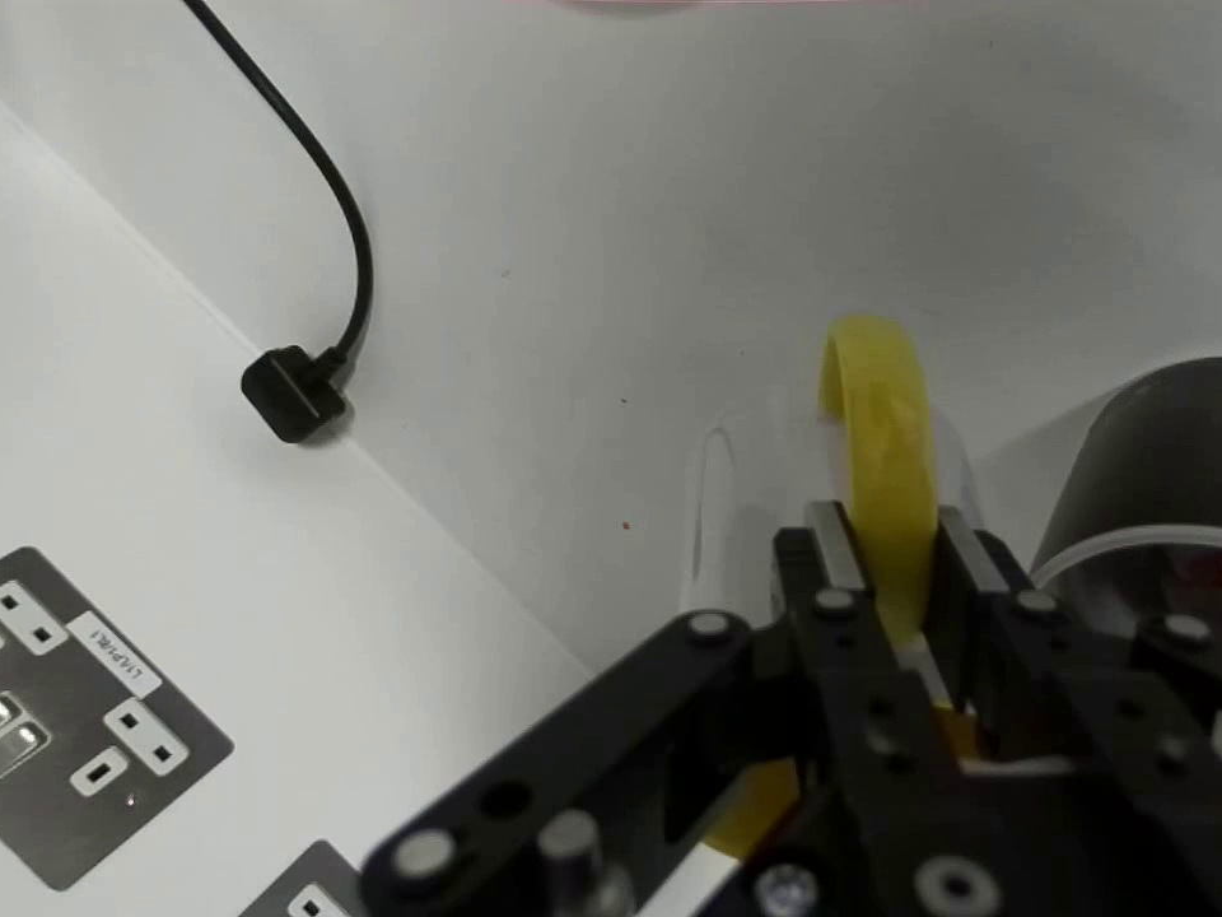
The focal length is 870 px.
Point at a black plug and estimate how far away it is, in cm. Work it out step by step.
Position in the image: (287, 386)
Endpoints: (260, 414), (343, 355)
Size in the image = sqrt((343 - 260)^2 + (414 - 355)^2) = 102 px
Actual size: about 5.8 cm
Distance = focal length * actual size / size in the image = 870 * 5.8 / 102 = 49.5 cm
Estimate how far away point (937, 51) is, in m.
0.267
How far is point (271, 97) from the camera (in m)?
0.401
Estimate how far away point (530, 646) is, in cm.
53.4
